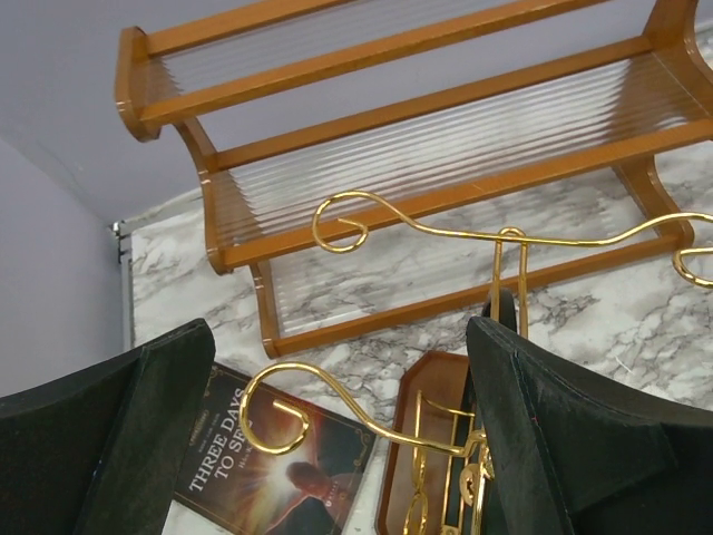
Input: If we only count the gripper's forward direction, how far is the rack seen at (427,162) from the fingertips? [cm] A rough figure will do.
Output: That'd be 36 cm.
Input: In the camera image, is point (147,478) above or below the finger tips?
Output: Point (147,478) appears below the finger tips in the camera image.
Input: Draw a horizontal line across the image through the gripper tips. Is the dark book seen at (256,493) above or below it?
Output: In the image, the dark book seen at (256,493) is below the gripper tips.
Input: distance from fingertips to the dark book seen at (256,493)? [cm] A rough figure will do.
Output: 37 cm.
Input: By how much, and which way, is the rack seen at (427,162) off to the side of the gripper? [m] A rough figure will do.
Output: Maybe 0.09 m to the right.
